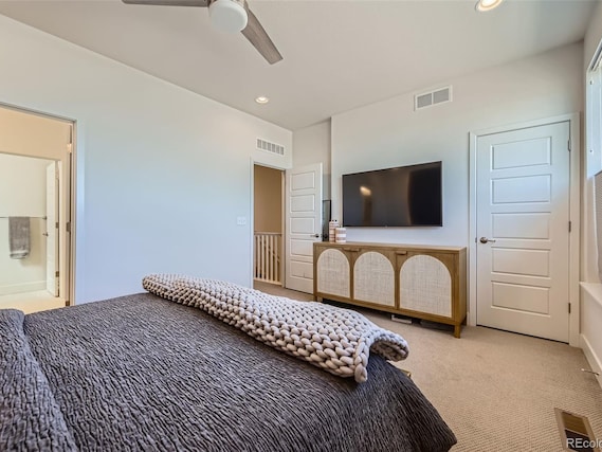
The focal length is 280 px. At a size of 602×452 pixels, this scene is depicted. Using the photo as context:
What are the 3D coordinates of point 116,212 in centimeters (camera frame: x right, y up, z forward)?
(-180, 13, 266)

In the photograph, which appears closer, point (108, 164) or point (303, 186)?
point (108, 164)

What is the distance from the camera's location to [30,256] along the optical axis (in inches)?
163

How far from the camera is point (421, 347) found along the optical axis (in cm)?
240

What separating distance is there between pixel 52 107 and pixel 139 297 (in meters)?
1.98

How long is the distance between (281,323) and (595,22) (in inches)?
123

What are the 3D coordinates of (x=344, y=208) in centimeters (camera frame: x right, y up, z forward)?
(59, 25, 380)

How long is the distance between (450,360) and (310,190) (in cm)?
273

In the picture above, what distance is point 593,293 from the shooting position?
74.9 inches

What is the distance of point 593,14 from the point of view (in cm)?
210

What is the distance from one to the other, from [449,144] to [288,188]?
7.66ft

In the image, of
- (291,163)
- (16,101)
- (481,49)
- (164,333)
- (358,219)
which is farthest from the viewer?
(291,163)

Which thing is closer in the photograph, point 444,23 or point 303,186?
point 444,23

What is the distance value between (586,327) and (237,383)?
115 inches

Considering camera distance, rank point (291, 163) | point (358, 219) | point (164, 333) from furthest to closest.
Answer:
point (291, 163) > point (358, 219) > point (164, 333)

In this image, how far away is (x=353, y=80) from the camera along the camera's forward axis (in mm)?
3026

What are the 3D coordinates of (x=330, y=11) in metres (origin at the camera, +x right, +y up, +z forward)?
(0.21, 1.58, 2.04)

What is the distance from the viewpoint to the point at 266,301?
1.15 m

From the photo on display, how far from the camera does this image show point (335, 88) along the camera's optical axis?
319 centimetres

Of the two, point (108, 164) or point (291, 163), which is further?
point (291, 163)

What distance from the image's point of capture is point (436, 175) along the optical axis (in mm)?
3067

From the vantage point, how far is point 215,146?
11.6 feet

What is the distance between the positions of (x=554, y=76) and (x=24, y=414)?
3.86m
